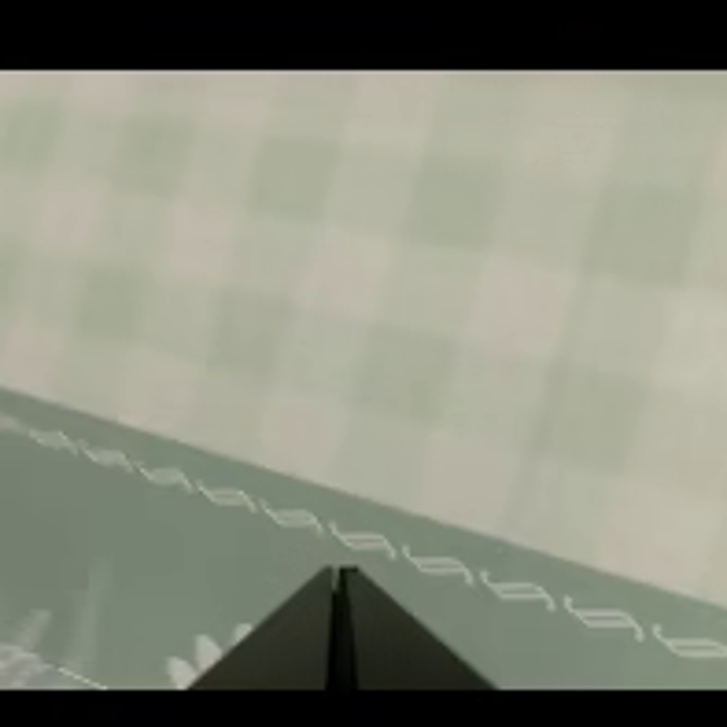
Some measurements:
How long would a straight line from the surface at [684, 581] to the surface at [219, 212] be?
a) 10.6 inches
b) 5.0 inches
a)
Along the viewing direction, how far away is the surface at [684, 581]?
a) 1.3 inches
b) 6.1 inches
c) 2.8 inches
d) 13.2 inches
d)
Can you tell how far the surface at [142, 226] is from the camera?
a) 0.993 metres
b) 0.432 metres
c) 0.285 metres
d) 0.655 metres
b)
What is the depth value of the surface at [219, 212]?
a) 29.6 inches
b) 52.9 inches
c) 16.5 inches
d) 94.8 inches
c)
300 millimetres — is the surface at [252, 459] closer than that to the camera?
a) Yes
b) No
b)
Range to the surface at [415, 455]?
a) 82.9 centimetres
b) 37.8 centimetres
b)
